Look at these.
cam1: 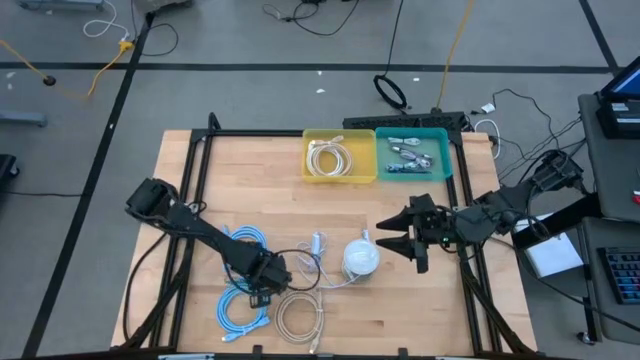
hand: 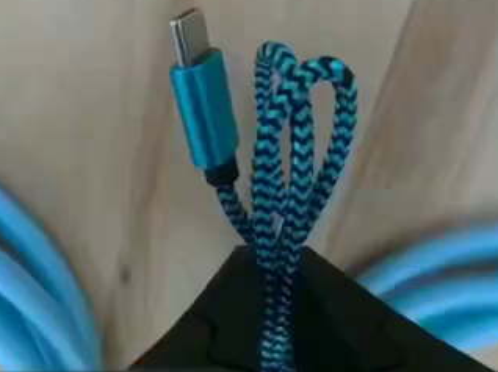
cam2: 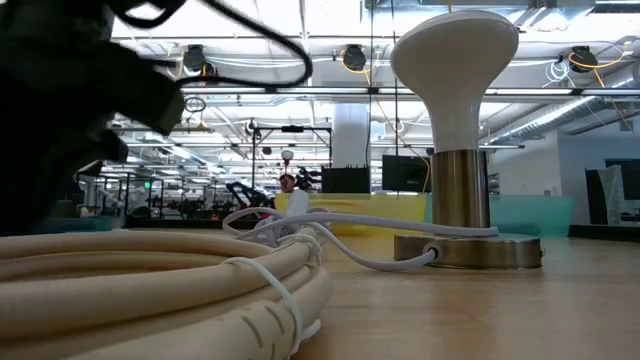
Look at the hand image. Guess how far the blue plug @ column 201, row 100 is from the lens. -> approx. 89 mm
